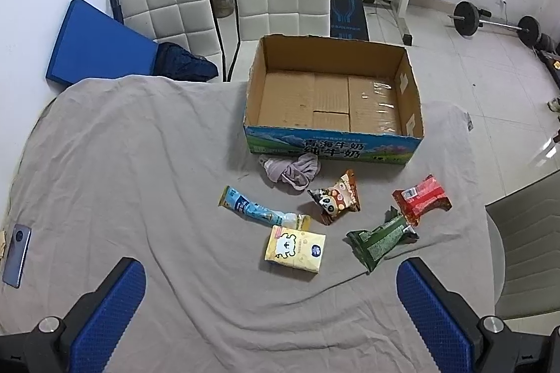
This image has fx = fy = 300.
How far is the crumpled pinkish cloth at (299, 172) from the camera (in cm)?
55.4
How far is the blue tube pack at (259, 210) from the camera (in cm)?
53.9
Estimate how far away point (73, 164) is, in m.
0.59
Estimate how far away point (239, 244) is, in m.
0.51
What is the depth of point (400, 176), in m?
0.56
